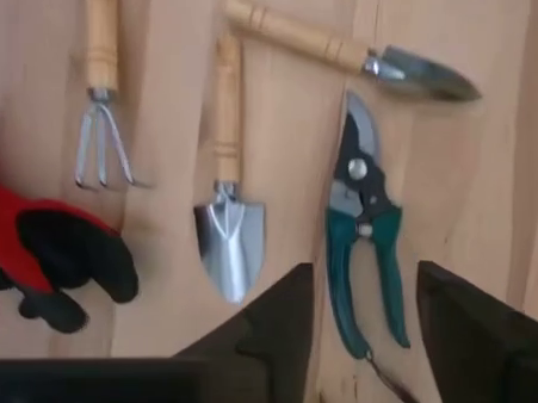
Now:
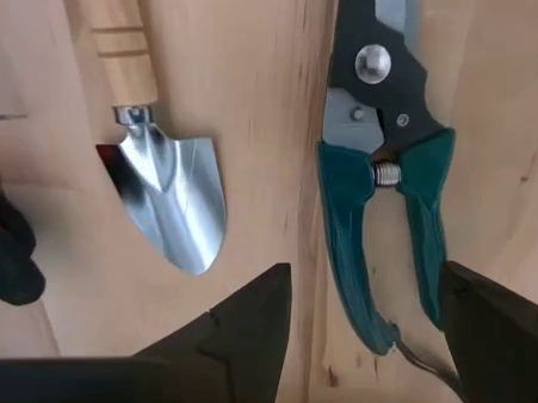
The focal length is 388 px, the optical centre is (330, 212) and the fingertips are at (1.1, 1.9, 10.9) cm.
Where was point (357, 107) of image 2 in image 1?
[348, 191]
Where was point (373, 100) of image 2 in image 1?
[357, 187]
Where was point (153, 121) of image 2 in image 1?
[234, 192]
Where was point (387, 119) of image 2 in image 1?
[365, 198]
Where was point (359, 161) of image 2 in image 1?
[349, 218]
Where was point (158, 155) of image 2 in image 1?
[231, 213]
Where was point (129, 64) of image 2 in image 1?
[230, 160]
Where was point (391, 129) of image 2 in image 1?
[367, 204]
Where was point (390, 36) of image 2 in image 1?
[367, 156]
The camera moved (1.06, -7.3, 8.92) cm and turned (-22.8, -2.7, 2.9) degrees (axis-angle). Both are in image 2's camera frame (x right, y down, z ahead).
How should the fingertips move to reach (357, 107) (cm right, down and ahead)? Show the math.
In image 1: (348, 191)
Lens distortion: small
Corrected for the turn = (348, 191) rotated by (22.8, 2.7, -2.9) degrees = (364, 22)
Shift in y = 22 - 107 = -85 px
Pixels from centre = 22 - 212 = -190 px
Depth = (focal length × move down - pixels from centre × move ahead) / shift = (388 × (-7.3) - (-190) × 8.92) / (-85) = (-2832.4 - (-1694.8)) / (-85) = -1137.6 / (-85) = 13.4 cm
Right of the camera = (x - centre x) × depth / focal length = (357 - 330) × 13.4 / 388 = 0.9 cm
Down from the camera = (y - centre y) × depth / focal length = (107 - 212) × 13.4 / 388 = -3.6 cm
From the fingertips = (right, down, depth) - fingertips = (0.9, -3.6, 13.4) - (1.1, 1.9, 10.9) = (-0.2, -5.5, 2.5) cm
Between the fingers? no
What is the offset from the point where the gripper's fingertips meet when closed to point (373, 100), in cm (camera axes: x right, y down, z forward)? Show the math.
In image 1: (357, 187)
Lens distortion: small
Corrected for the turn = (357, 187) rotated by (22.8, 2.7, -2.9) degrees = (374, 16)
Shift in y = 16 - 100 = -84 px
Pixels from centre = 16 - 212 = -196 px
Depth = (focal length × move down - pixels from centre × move ahead) / shift = (388 × (-7.3) - (-196) × 8.92) / (-84) = (-2832.4 - (-1748.32)) / (-84) = -1084.08 / (-84) = 12.9 cm
Right of the camera = (x - centre x) × depth / focal length = (373 - 330) × 12.9 / 388 = 1.4 cm
Down from the camera = (y - centre y) × depth / focal length = (100 - 212) × 12.9 / 388 = -3.7 cm
From the fingertips = (right, down, depth) - fingertips = (1.4, -3.7, 12.9) - (1.1, 1.9, 10.9) = (0.3, -5.6, 2.0) cm
Between the fingers? no
